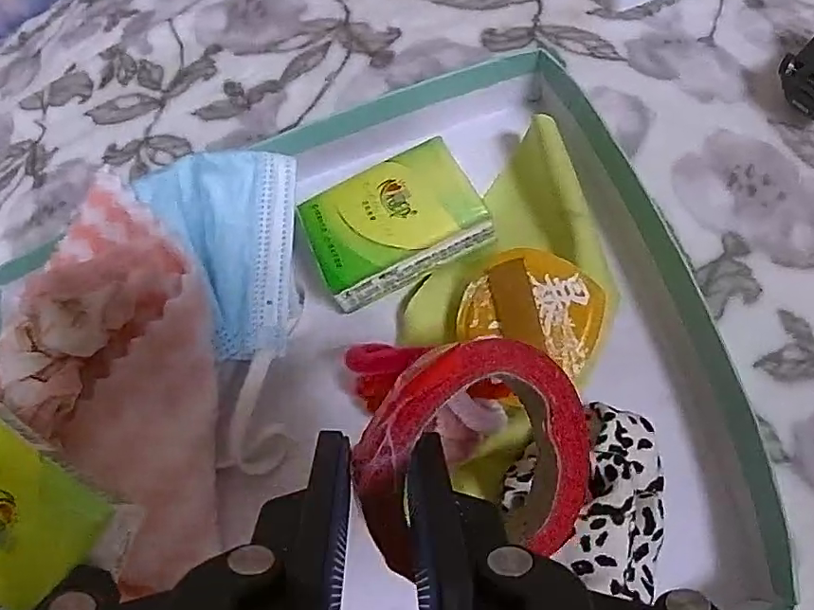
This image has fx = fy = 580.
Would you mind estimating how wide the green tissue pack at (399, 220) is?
0.062 metres
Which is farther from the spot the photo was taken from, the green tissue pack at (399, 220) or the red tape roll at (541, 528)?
the green tissue pack
